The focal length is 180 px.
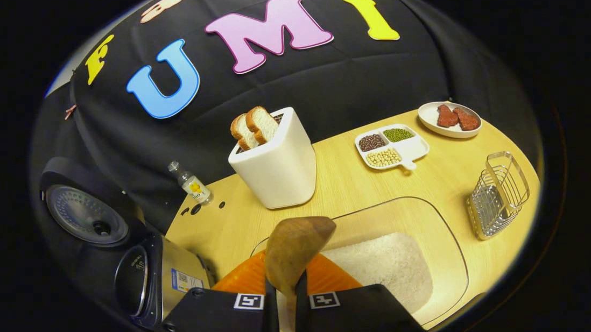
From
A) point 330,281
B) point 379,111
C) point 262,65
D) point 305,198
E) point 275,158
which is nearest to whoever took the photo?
point 330,281

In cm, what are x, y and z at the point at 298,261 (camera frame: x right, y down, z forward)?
(0.3, 6.5, 9.0)

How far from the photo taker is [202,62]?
417 millimetres

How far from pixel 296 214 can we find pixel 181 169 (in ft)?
1.31

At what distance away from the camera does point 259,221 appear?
0.37 metres

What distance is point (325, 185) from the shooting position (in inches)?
14.97

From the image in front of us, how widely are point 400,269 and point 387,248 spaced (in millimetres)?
41

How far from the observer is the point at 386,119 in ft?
1.63

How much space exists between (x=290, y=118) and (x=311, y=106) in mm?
245

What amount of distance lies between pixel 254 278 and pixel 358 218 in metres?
0.23

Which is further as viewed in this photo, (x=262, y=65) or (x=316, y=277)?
(x=262, y=65)

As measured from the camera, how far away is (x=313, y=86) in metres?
0.52

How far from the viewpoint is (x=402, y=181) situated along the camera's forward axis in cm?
28.9

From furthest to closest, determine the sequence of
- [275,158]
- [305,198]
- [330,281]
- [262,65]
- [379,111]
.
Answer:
[379,111] → [262,65] → [305,198] → [275,158] → [330,281]

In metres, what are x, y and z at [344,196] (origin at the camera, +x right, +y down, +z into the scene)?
(0.098, 0.068, 0.329)

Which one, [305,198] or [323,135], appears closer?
[305,198]

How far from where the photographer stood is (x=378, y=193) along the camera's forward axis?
0.970 feet

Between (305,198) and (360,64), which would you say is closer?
(305,198)

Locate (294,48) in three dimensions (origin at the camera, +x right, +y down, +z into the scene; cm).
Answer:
(0.6, -43.3, 43.5)

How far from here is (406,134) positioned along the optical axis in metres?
0.38

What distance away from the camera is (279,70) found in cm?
47.7

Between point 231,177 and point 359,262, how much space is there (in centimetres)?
55.1

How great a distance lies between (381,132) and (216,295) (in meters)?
0.50
